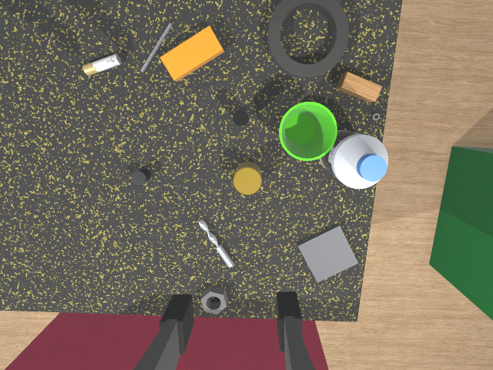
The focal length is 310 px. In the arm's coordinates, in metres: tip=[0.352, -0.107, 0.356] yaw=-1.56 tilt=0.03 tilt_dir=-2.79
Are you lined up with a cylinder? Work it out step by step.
Cylinder: at (247, 178)
Going straight down, the gripper lands at: (248, 183)
Offset right in the image ≈ -0.001 m
Offset up in the image ≈ 0.007 m
Image right, in the arm's axes = (cos(yaw), sin(yaw)) = (cos(-1.56), sin(-1.56)) = (0.011, -1.000)
Image up, in the arm's axes = (-sin(yaw), cos(yaw)) = (1.000, 0.011)
Move = offset right × image right + offset up × image up = -0.001 × (0.011, -1.000) + 0.007 × (1.000, 0.011) = (0.007, 0.001) m
Goal = tip + move = (0.352, -0.107) + (0.007, 0.001) = (0.359, -0.106) m
Distance to move = √(0.007² + 0.001²) = 0.007 m
Lined up (within 0.02 m)? 0.007 < 0.02, so yes
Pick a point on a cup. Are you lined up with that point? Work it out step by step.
Cup: at (308, 131)
Going straight down, the gripper lands at: (248, 183)
Offset right in the image ≈ 0.091 m
Offset up in the image ≈ 0.068 m
Image right, in the arm's axes = (cos(yaw), sin(yaw)) = (cos(-1.56), sin(-1.56)) = (0.011, -1.000)
Image up, in the arm's axes = (-sin(yaw), cos(yaw)) = (1.000, 0.011)
Move = offset right × image right + offset up × image up = 0.091 × (0.011, -1.000) + 0.068 × (1.000, 0.011) = (0.069, -0.090) m
Goal = tip + move = (0.352, -0.107) + (0.069, -0.090) = (0.421, -0.197) m
Distance to move = √(0.069² + (-0.090)²) = 0.113 m
Lined up (within 0.02 m)? 0.113 ≥ 0.02, so no
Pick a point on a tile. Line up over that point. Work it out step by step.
Tile: at (327, 253)
Going straight down, the gripper lands at: (248, 183)
Offset right in the image ≈ 0.126 m
Offset up in the image ≈ -0.129 m
Image right, in the arm's axes = (cos(yaw), sin(yaw)) = (cos(-1.56), sin(-1.56)) = (0.011, -1.000)
Image up, in the arm's axes = (-sin(yaw), cos(yaw)) = (1.000, 0.011)
Move = offset right × image right + offset up × image up = 0.126 × (0.011, -1.000) + (-0.129) × (1.000, 0.011) = (-0.128, -0.127) m
Goal = tip + move = (0.352, -0.107) + (-0.128, -0.127) = (0.224, -0.234) m
Distance to move = √((-0.128)² + (-0.127)²) = 0.180 m
Lined up already (within 0.02 m)? 0.180 ≥ 0.02, so no
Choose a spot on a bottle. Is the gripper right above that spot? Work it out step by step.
Bottle: at (356, 159)
Going straight down, the gripper lands at: (248, 183)
Offset right in the image ≈ 0.127 m
Offset up in the image ≈ 0.042 m
Image right, in the arm's axes = (cos(yaw), sin(yaw)) = (cos(-1.56), sin(-1.56)) = (0.011, -1.000)
Image up, in the arm's axes = (-sin(yaw), cos(yaw)) = (1.000, 0.011)
Move = offset right × image right + offset up × image up = 0.127 × (0.011, -1.000) + 0.042 × (1.000, 0.011) = (0.043, -0.127) m
Goal = tip + move = (0.352, -0.107) + (0.043, -0.127) = (0.395, -0.234) m
Distance to move = √(0.043² + (-0.127)²) = 0.134 m
Lined up (within 0.02 m)? 0.134 ≥ 0.02, so no
